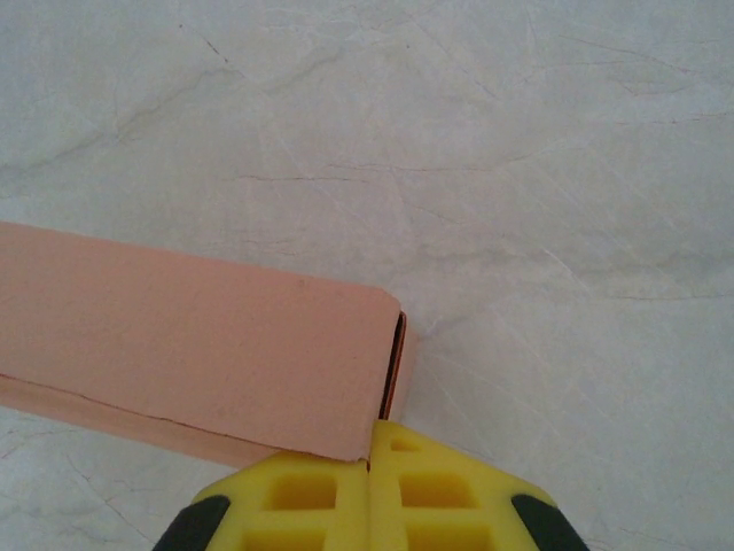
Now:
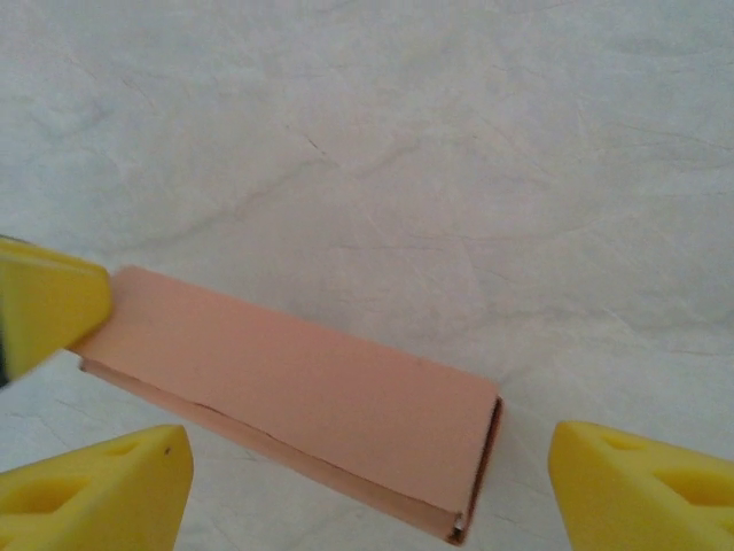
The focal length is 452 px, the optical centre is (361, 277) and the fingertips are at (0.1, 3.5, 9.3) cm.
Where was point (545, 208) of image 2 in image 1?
[485, 134]
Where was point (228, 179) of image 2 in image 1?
[107, 91]
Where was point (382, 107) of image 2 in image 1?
[298, 4]
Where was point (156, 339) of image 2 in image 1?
out of view
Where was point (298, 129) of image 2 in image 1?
[195, 28]
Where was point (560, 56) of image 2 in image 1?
out of view
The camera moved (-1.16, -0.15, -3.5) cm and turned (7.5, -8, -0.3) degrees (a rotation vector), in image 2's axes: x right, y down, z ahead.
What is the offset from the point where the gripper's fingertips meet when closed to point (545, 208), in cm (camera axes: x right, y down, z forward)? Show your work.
In image 1: (485, 134)
Lens distortion: small
With the camera's turn undone = (485, 134) rotated by (-7.5, 8, 0.3) degrees = (551, 192)
Parallax in y = 192 - 208 = -16 px
Pixels from centre = 192 - 277 = -85 px
Depth = (focal length * move down - pixels from centre * move ahead) / parallax = (452 * (-0.15) - (-85) * (-3.5)) / (-16) = (-67.8 - 297.5) / (-16) = -365.3 / (-16) = 22.8 cm
Right of the camera = (x - centre x) * depth / focal length = (545 - 361) * 22.8 / 452 = 9.3 cm
Down from the camera = (y - centre y) * depth / focal length = (208 - 277) * 22.8 / 452 = -3.5 cm
Offset = (right, down, depth) - fingertips = (9.3, -3.5, 22.8) - (0.1, 3.5, 9.3) = (9.2, -7.0, 13.5) cm
Between the fingers? no
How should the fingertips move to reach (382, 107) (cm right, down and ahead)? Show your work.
In image 1: (298, 4)
Lens distortion: small
With the camera's turn undone = (298, 4) rotated by (-7.5, 8, 0.3) degrees = (365, 81)
Parallax in y = 81 - 107 = -26 px
Pixels from centre = 81 - 277 = -196 px
Depth = (focal length * move down - pixels from centre * move ahead) / parallax = (452 * (-0.15) - (-196) * (-3.5)) / (-26) = (-67.8 - 686) / (-26) = -753.8 / (-26) = 29.0 cm
Right of the camera = (x - centre x) * depth / focal length = (382 - 361) * 29.0 / 452 = 1.3 cm
Down from the camera = (y - centre y) * depth / focal length = (107 - 277) * 29.0 / 452 = -10.9 cm
Offset = (right, down, depth) - fingertips = (1.3, -10.9, 29.0) - (0.1, 3.5, 9.3) = (1.2, -14.4, 19.7) cm
Between the fingers? no
